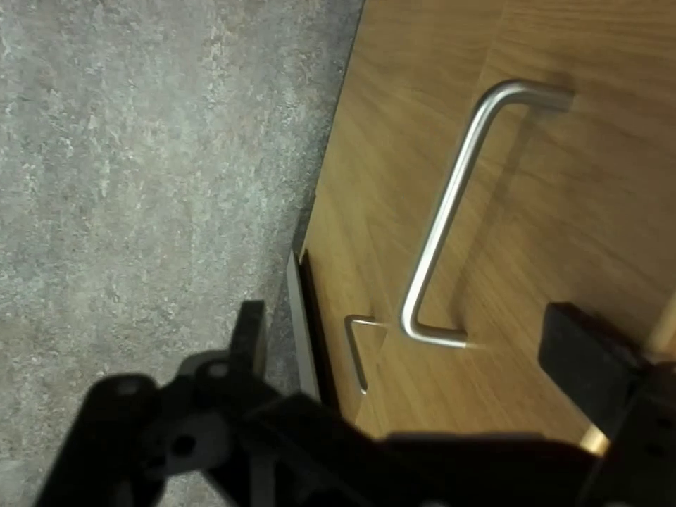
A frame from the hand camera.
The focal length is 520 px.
Between the spot at 73,36 and the spot at 33,485, the object deeper in the scene is the spot at 33,485.
Between the spot at 210,330 and the spot at 19,174, the object deeper in the scene is the spot at 210,330.
Between the spot at 73,209 and the spot at 588,423, the object deeper in the scene is the spot at 73,209.
Judging by eye, the spot at 254,105 is 35.4 inches from the camera.
The spot at 73,36 and the spot at 73,209 are 11.9 inches apart.
